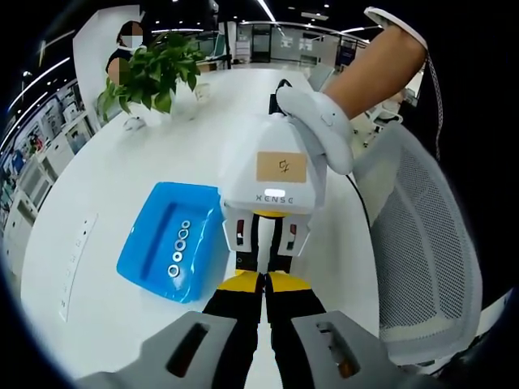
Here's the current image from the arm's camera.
Edge to edge, how wide is the tan sticker at (x=276, y=166)?
A: 1.5 cm B: 2.6 cm
A
Report the longest visible dimension of the tan sticker at (x=276, y=166).
A: 2.5 cm B: 20.8 cm C: 10.3 cm D: 5.1 cm
A
Is the tan sticker at (x=276, y=166) or is the blue container at (x=173, y=203) the farther one from the camera?
A: the blue container B: the tan sticker
A
How much distance lies between the tan sticker at (x=276, y=166) and the blue container at (x=173, y=203), point to point?
A: 25.7 cm B: 13.2 cm
A
